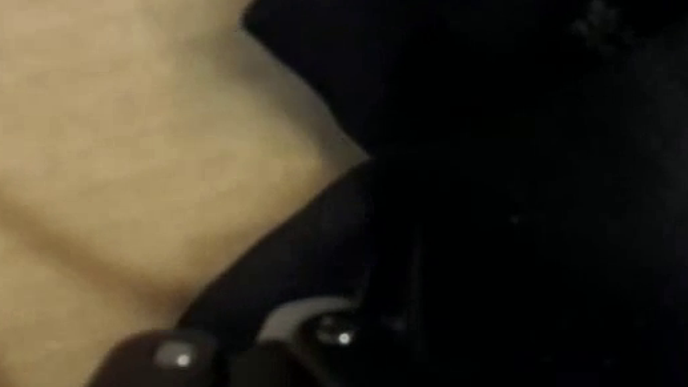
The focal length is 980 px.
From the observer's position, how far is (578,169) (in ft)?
0.43

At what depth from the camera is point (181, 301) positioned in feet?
0.54

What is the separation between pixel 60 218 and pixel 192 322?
0.03 meters

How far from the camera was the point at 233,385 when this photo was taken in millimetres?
116

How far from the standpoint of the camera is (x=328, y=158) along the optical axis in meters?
0.16

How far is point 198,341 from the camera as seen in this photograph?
11.9cm

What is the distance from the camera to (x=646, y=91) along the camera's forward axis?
4.89 inches

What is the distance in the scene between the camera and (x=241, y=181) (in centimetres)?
15.9

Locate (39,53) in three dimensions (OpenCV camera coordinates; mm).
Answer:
(-46, -22, 155)

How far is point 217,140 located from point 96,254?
27mm

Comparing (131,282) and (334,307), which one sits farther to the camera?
(131,282)

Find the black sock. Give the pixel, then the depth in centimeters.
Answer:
[563,116], 12.9 centimeters

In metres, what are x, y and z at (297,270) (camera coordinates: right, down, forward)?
(-0.007, 0.011, 0.145)

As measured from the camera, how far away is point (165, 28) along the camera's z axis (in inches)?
6.03

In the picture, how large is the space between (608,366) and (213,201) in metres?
0.07
